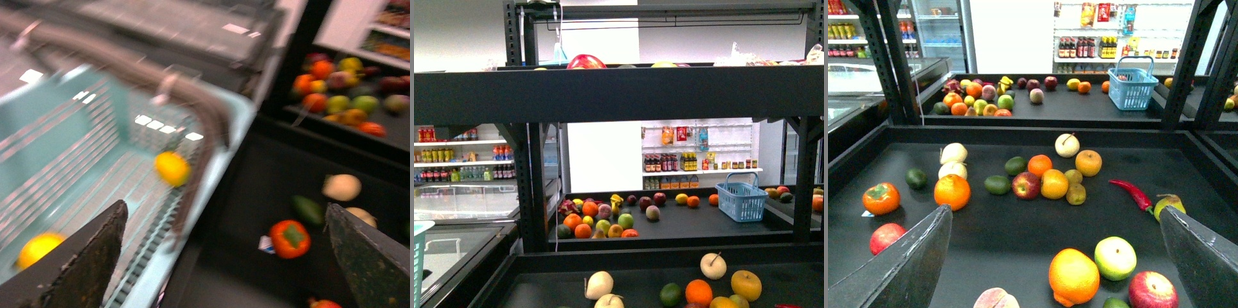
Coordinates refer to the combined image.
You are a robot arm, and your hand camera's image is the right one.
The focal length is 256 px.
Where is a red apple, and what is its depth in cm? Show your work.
Position in the image: (1026, 186)
Opposite edges: (1012, 186), (1040, 186)
Size in the image = 1040 − 1012 = 28 px
True size ≈ 8.0 cm
Depth = focal length × true size / size in the image = 256 × 8.0 / 28 = 73.1 cm
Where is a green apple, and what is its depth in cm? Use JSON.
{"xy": [1116, 258], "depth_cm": 50.4}
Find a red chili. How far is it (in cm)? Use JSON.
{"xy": [1132, 193], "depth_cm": 74.5}
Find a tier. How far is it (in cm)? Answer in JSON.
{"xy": [1020, 244], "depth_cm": 60.8}
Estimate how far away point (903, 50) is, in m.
0.932
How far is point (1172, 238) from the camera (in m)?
0.094
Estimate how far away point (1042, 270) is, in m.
0.548
